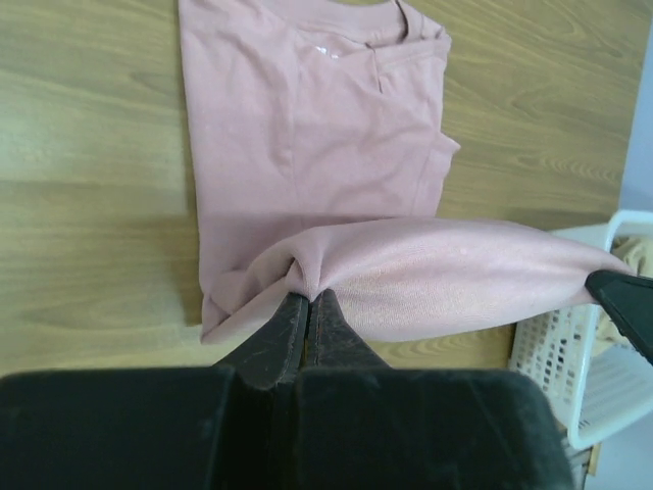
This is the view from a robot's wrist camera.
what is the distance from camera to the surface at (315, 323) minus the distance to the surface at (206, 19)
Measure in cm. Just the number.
-15.5

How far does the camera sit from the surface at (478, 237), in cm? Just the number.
19.2

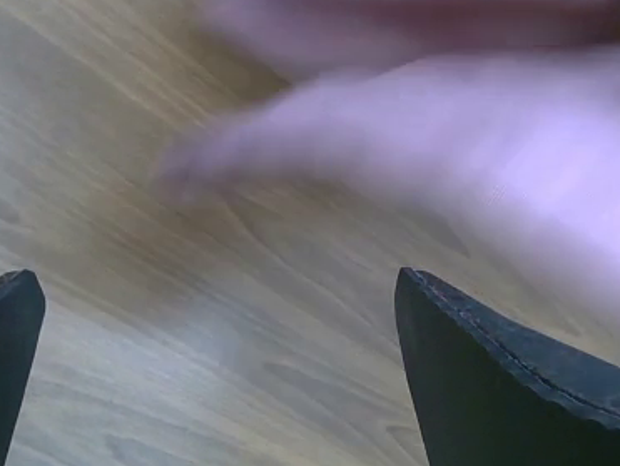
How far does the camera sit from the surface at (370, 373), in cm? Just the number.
39.7

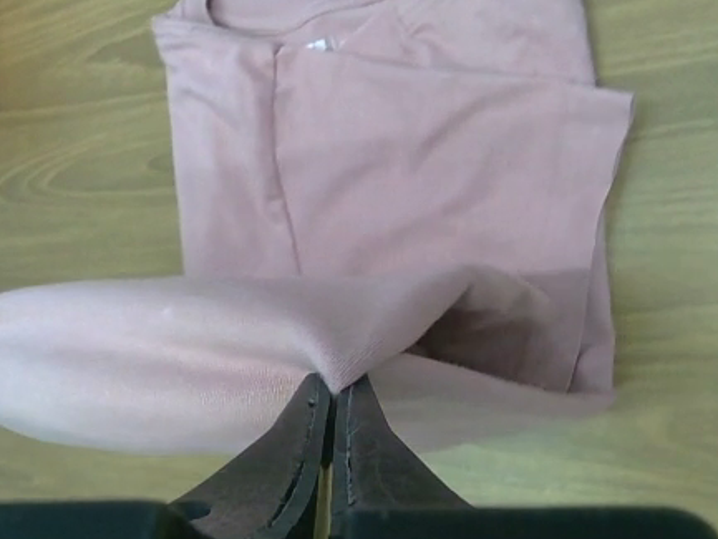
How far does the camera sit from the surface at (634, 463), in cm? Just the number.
27.9

